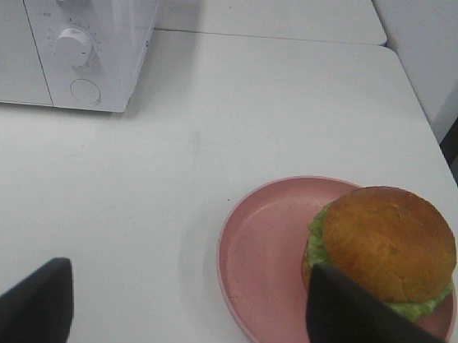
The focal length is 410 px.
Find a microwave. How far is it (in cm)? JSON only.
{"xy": [67, 53], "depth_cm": 43.4}
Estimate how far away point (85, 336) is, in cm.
34.1
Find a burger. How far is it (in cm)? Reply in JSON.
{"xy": [381, 234], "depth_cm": 30.3}
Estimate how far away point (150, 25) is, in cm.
60.7
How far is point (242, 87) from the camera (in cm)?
56.9
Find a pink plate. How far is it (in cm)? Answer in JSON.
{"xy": [265, 232], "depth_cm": 40.5}
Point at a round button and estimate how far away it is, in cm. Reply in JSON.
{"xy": [84, 90], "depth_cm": 48.4}
